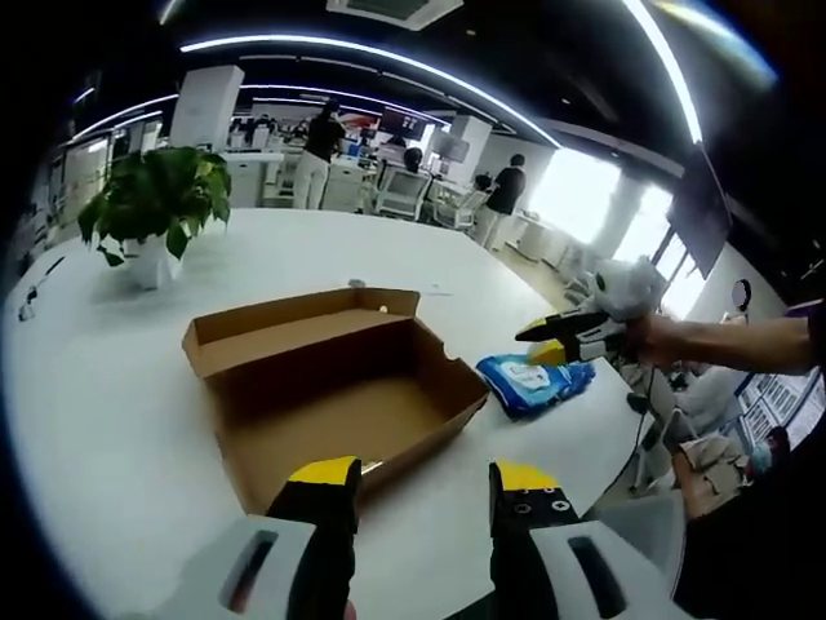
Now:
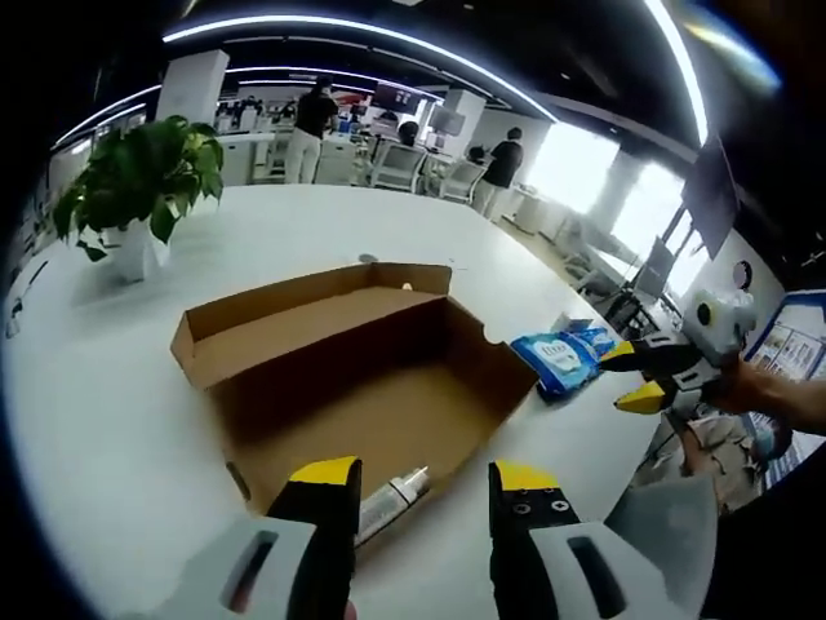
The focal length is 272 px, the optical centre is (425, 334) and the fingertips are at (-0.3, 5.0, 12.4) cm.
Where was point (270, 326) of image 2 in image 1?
[264, 336]
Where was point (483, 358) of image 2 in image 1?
[444, 373]
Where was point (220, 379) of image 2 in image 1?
[218, 370]
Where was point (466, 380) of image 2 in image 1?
[430, 391]
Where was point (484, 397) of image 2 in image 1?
[442, 407]
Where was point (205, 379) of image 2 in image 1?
[206, 370]
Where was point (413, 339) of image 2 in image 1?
[384, 353]
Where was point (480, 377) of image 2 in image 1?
[441, 389]
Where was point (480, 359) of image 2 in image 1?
[441, 374]
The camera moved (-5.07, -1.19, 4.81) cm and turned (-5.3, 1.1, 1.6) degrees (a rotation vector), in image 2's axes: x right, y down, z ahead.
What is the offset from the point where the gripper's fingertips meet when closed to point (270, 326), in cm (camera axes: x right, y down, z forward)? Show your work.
Match in image 1: (264, 336)
Lens distortion: too large to triangulate
Estimated depth ~ 27.3 cm
Right of the camera ~ -17.5 cm
Down from the camera ~ -0.9 cm
From the fingertips = (right, down, depth) - fingertips = (-17.5, -0.9, 27.3) - (-0.3, 5.0, 12.4) = (-17.2, -5.9, 14.9) cm
Would the fingertips close on that exact spot? no
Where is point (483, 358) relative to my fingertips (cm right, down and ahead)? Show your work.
Match in image 1: (444, 373)
Lens distortion: small
Without the rotation = (444, 373) rotated by (5.3, -1.1, -1.6) degrees = (439, 347)
Disparity in x = 439 - 483 = -44 px
Pixels from centre = 439 - 425 = 14 px
Depth = (focal length * move right - pixels from centre * move ahead) / disparity = (272 * (-5.07) - 14 * 4.81) / (-44) = (-1379.04 - 67.34) / (-44) = -1446.38 / (-44) = 32.9 cm
Right of the camera ~ 7.2 cm
Down from the camera ~ 3.0 cm
From the fingertips = (right, down, depth) - fingertips = (7.2, 3.0, 32.9) - (-0.3, 5.0, 12.4) = (7.5, -2.0, 20.5) cm
Would the fingertips close on that exact spot? no
